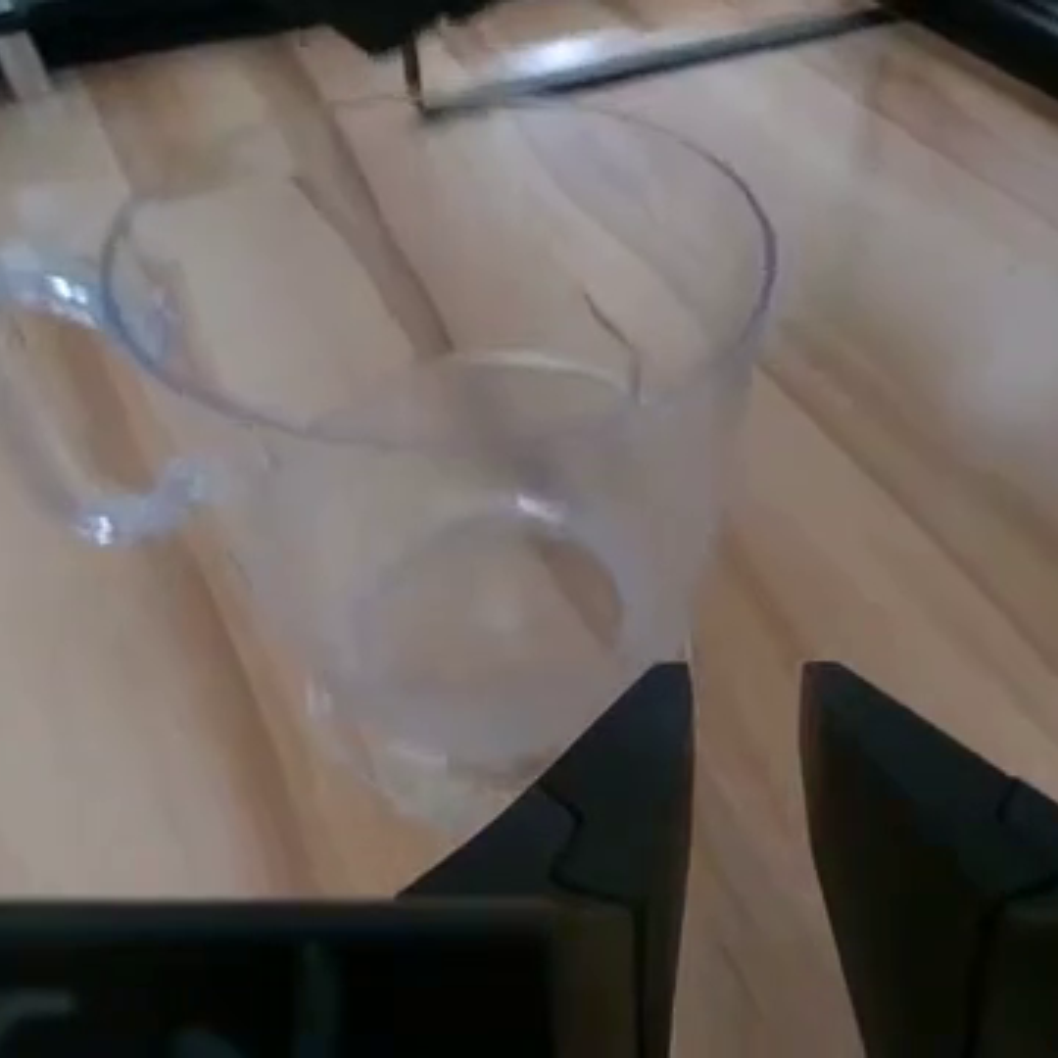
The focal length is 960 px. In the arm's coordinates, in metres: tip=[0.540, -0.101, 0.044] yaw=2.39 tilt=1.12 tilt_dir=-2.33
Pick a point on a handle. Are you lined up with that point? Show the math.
Handle: at (30, 383)
Where the gripper would land if lowered vertically: (730, 883)
Gap right in the image ≈ -0.151 m
Gap up in the image ≈ 0.104 m
Image right, in the arm's axes = (cos(yaw), sin(yaw)) = (cos(2.39), sin(2.39)) = (-0.731, 0.683)
Image up, in the arm's axes = (-sin(yaw), cos(yaw)) = (-0.683, -0.731)
Move = gap right × image right + gap up × image up = -0.151 × (-0.731, 0.683) + 0.104 × (-0.683, -0.731) = (0.039, -0.179) m
Target = tip + move = (0.540, -0.101) + (0.039, -0.179) = (0.579, -0.280) m
Distance to move = √(0.039² + (-0.179)²) = 0.183 m
Lined up (within 0.02 m)? 0.183 ≥ 0.02, so no
